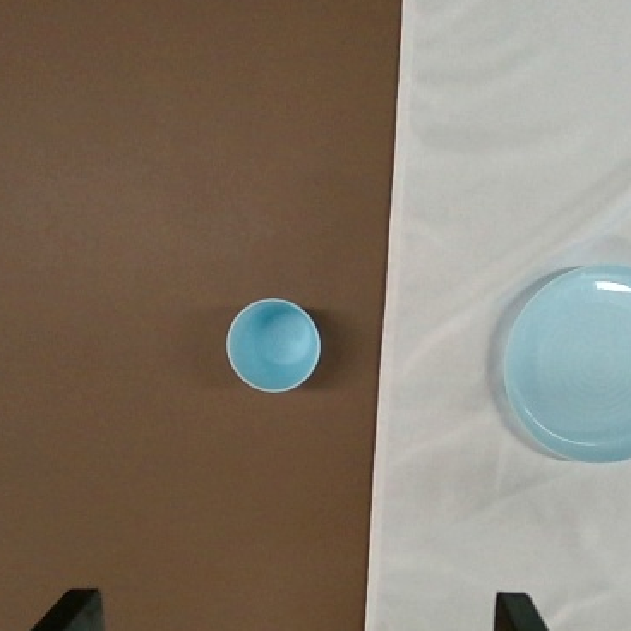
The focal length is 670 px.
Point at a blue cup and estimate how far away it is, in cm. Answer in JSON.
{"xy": [276, 343], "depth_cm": 61.8}
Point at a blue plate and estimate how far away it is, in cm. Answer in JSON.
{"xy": [602, 360], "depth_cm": 62.3}
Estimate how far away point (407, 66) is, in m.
0.594
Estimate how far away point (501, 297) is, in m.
0.620
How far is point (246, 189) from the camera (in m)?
0.612
